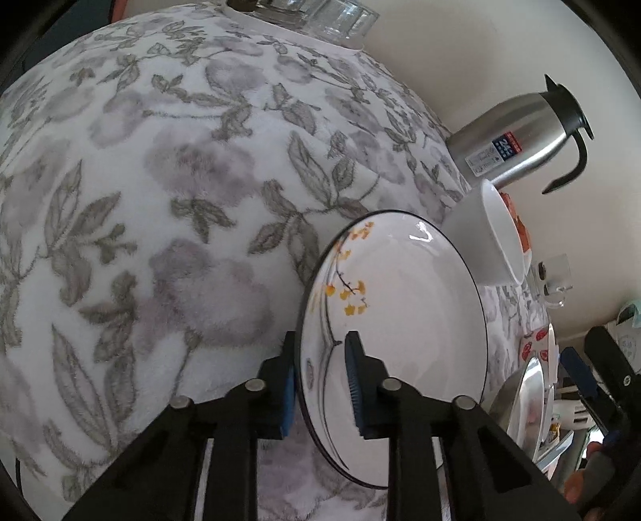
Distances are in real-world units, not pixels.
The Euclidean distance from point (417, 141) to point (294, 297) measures twenty-seven centimetres.
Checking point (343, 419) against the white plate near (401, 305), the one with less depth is point (343, 419).
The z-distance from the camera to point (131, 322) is nine centimetres.
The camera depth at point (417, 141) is twenty-seven centimetres.
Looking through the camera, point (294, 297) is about thirteen centimetres away.
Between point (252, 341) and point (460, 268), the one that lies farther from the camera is point (460, 268).
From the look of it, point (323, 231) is fifteen centimetres from the camera.
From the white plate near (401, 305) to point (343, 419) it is nine centimetres.
